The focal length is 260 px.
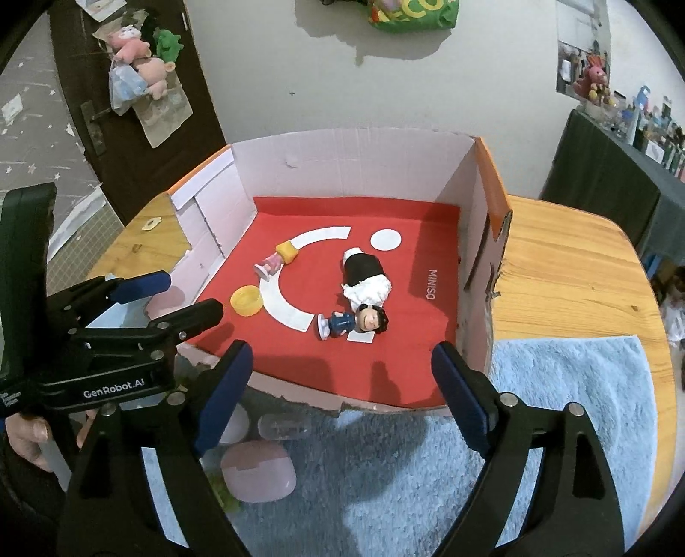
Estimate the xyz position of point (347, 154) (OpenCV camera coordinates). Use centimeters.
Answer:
(0.8, -12.3, 25.4)

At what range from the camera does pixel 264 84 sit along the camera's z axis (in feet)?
3.431

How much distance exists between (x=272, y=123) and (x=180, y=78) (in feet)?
2.011

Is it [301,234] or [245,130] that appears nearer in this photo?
[301,234]

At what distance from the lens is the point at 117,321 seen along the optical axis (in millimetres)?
260

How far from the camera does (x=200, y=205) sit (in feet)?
0.820

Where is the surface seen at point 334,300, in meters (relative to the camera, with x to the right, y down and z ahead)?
(-0.005, 0.024, 0.235)

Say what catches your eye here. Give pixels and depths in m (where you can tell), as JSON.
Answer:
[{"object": "blue towel", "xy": [557, 403]}, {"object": "pink rounded case", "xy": [259, 474], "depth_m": 0.125}]

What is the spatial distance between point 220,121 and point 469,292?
1.645 meters

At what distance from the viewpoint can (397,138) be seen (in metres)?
0.225

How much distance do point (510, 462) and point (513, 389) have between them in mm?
144

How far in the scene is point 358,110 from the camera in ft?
3.439

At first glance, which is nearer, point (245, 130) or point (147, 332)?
point (147, 332)

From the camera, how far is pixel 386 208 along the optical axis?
0.934ft

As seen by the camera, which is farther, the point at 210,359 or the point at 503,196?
the point at 210,359

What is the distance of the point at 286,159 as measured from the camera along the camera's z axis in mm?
277

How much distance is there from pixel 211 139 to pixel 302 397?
161.1 cm

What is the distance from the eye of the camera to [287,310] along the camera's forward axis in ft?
0.763
